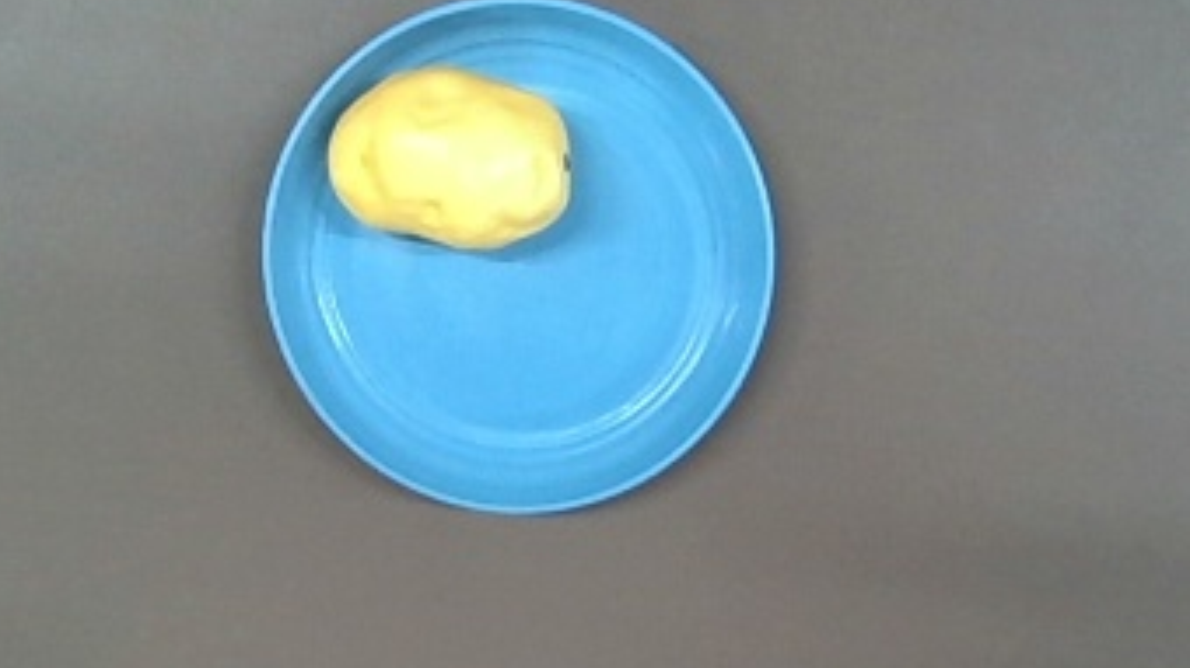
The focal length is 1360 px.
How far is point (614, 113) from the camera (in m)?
0.533
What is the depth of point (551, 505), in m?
0.551
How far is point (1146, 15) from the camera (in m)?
0.528
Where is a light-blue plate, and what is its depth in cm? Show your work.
Location: (533, 379)
Edge pixels: (336, 72), (700, 436)
Apparent size = sqrt((700 - 336)**2 + (436 - 72)**2) = 515 px
Physical size ~ 20.2 cm
Distance = focal length * physical size / apparent size = 1360 * 20.2 / 515 = 53.3 cm
